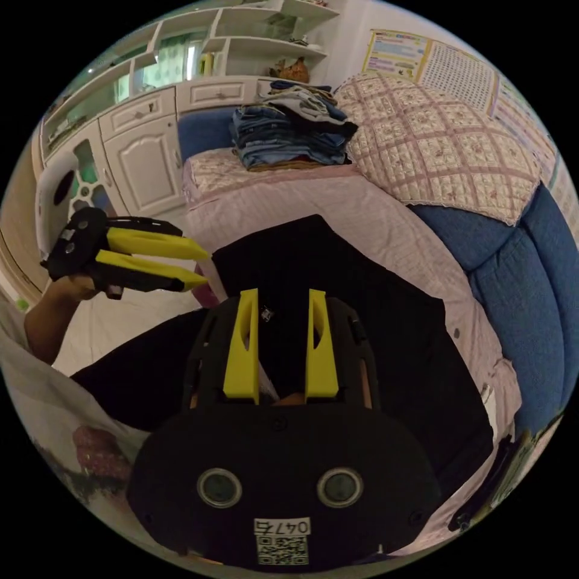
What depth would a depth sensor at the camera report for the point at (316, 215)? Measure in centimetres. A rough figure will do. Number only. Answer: 63
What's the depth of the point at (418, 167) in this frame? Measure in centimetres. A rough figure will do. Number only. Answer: 60
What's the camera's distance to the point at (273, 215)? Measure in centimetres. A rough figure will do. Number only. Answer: 65
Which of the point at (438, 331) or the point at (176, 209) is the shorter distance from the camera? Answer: point at (438, 331)
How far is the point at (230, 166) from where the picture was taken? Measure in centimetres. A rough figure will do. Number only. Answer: 88
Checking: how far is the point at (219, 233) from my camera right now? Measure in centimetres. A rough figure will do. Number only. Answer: 60
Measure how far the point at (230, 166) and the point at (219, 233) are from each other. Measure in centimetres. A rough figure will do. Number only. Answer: 67
